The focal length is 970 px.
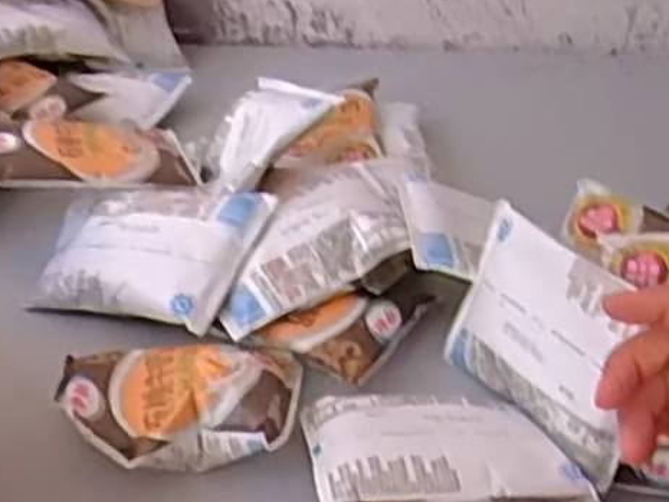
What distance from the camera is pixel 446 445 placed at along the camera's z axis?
17.64 inches

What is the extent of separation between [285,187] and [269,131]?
3.8 centimetres

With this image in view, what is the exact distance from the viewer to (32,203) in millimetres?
659

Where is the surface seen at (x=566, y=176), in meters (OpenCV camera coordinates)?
(0.214, -0.069, 0.881)

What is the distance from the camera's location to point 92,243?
1.904 ft

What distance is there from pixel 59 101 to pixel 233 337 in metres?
0.285

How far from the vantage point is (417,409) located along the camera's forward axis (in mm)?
480

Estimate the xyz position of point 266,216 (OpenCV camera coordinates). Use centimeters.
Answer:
(-4.0, -2.1, 57.2)

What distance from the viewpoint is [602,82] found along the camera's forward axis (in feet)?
3.215

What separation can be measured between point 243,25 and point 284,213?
42.7cm

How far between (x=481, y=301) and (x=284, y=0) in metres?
0.508

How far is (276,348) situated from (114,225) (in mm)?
132

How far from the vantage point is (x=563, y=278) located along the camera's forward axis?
0.482 m

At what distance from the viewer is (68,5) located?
0.826 meters

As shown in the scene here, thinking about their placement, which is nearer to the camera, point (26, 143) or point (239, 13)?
point (26, 143)

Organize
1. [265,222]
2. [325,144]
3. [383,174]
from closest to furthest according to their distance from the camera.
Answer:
[265,222] → [383,174] → [325,144]

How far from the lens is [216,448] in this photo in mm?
466

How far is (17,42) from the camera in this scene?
2.485 ft

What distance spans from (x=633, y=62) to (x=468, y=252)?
51.8cm

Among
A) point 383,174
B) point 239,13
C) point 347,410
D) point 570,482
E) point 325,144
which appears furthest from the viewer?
point 239,13

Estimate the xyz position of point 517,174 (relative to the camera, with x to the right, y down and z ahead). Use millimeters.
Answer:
(175, -73, 914)

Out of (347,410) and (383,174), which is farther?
(383,174)

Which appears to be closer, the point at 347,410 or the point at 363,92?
the point at 347,410
